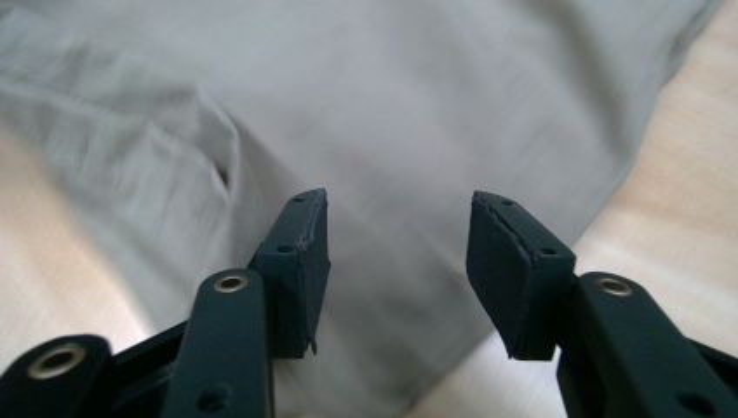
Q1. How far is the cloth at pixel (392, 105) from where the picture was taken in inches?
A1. about 5.8 in

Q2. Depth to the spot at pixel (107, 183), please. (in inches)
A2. about 5.2 in

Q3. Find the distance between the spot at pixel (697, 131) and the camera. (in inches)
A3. about 6.1 in

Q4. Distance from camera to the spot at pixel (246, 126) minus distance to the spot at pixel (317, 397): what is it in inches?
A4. about 1.9 in

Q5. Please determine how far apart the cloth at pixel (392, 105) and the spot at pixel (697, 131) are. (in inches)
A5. about 5.0 in

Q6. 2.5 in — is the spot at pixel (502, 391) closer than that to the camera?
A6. nope

